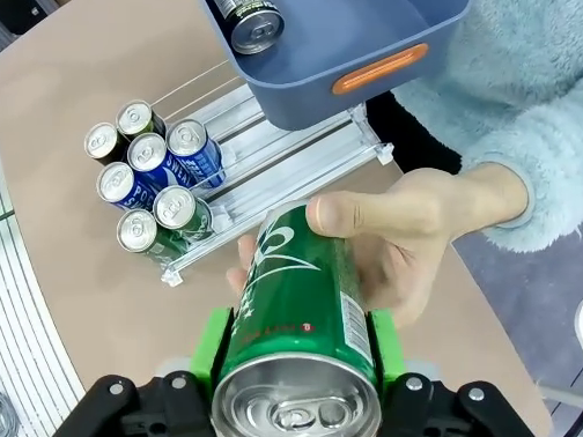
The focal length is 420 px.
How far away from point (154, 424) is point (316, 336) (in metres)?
0.05

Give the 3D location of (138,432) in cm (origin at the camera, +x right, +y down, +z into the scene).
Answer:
(-4.1, 5.8, 9.6)

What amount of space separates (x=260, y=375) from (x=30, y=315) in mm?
837

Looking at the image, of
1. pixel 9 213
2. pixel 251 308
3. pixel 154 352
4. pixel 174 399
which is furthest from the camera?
pixel 9 213

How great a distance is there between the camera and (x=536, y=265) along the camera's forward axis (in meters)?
1.46

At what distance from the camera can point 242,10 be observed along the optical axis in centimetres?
32.0

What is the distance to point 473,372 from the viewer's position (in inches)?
21.14

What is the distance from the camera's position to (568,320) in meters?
1.40

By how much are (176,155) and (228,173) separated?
0.450 ft

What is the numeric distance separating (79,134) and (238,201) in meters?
0.33

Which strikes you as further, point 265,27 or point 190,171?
point 190,171

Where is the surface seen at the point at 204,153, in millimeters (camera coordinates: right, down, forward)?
(-107, -80, 500)

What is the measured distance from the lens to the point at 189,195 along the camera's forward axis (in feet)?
1.55

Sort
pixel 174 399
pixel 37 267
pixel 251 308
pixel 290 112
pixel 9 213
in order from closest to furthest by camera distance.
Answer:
1. pixel 174 399
2. pixel 251 308
3. pixel 290 112
4. pixel 37 267
5. pixel 9 213

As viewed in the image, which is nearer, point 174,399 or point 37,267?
point 174,399

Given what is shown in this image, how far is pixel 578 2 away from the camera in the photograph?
0.30m

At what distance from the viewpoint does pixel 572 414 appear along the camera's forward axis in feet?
4.26

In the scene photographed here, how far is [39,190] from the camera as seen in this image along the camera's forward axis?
0.64 metres

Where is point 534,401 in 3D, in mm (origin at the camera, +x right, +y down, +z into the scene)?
(374, 282, 518)

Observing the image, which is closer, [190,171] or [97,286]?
[190,171]

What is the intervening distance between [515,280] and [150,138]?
4.820 ft

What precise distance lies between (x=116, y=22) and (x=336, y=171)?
53.3 cm

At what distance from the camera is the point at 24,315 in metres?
0.73
